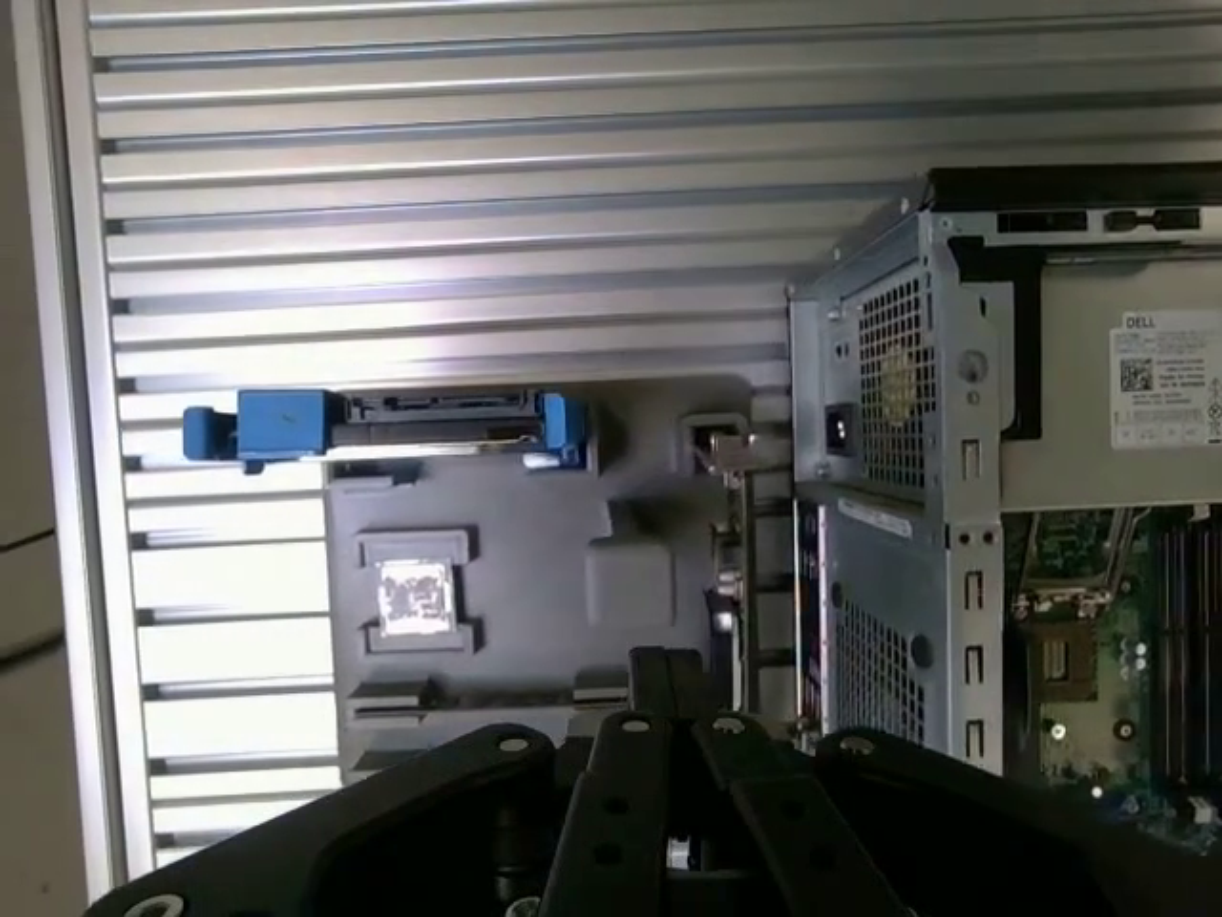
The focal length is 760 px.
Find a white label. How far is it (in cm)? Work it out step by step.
Position in the image: (1165, 352)
Edge pixels: (1166, 312), (1166, 447)
Apparent span = 447 - 312 = 135 px
True span ≈ 4.2 cm
Distance = focal length · true span / apparent span = 760 · 4.2 / 135 = 23.6 cm
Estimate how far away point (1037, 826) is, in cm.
8.9
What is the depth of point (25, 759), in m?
1.163
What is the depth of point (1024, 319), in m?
0.217
